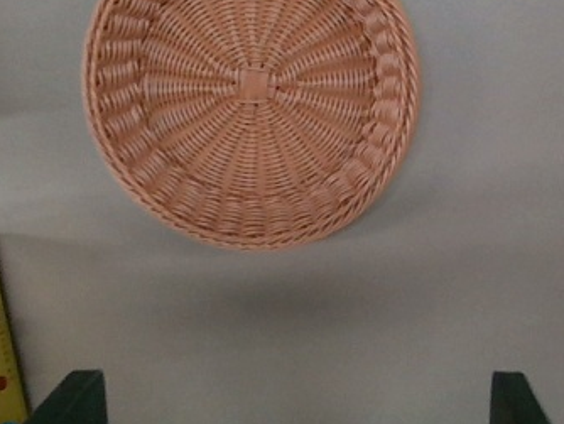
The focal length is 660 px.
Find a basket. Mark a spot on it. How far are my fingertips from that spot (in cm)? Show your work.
Where the fingertips would meet: at (303, 382), depth ≈ 16.3 cm
Basket: at (252, 66), depth ≈ 60.4 cm
Forward = object depth - fingertip depth = 60.4 - 16.3 = 44.1 cm
Right of the fingertips ≈ -8.0 cm
Down from the fingertips ≈ -15.0 cm
Distance = sqrt(forward^2 + right^2 + down^2) = sqrt(44.1^2 + (-8.0)^2 + (-15.0)^2) = 47.3 cm
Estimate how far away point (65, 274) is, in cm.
65.6
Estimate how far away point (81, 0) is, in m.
0.603
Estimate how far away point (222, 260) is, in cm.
65.3
